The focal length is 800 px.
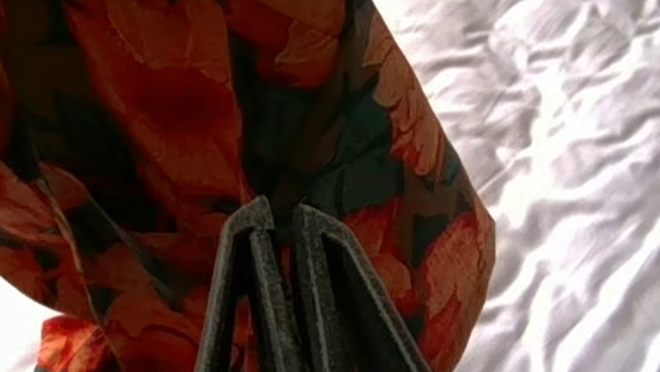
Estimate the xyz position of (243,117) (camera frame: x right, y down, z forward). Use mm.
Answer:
(-26, -19, 229)

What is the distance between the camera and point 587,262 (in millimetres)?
699

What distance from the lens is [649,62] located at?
2.667ft

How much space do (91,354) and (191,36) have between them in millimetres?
499

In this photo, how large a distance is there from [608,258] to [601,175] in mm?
84

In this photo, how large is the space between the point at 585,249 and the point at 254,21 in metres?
0.560

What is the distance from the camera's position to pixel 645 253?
0.697 meters

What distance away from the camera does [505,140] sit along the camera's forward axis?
778 mm

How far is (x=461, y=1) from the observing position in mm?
879

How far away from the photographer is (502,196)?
29.31 inches

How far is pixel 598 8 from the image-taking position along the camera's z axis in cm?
85.7

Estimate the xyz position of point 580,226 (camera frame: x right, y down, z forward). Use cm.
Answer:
(21.2, 3.7, 72.0)

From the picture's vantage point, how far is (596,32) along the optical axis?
0.840 m

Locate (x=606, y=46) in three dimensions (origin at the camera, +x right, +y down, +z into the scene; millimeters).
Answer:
(263, -133, 828)

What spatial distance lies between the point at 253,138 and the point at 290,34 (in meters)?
0.036

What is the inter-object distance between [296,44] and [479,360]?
49.6 cm

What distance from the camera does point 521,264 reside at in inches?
27.78
